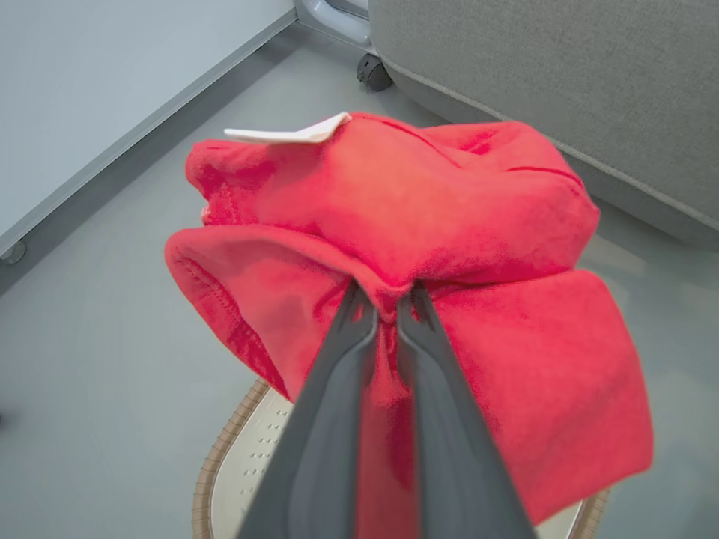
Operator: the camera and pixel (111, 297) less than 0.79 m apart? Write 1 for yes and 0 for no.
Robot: 1
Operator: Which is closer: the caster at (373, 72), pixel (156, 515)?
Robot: Should be pixel (156, 515).
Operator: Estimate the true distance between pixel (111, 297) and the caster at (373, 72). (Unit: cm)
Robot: approx 52.2 cm
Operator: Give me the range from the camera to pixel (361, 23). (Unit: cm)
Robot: About 59.8 cm from the camera.
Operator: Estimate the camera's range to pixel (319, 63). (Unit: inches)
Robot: Roughly 26.3 in from the viewpoint.
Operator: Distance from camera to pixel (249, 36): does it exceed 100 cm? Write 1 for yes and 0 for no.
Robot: 0
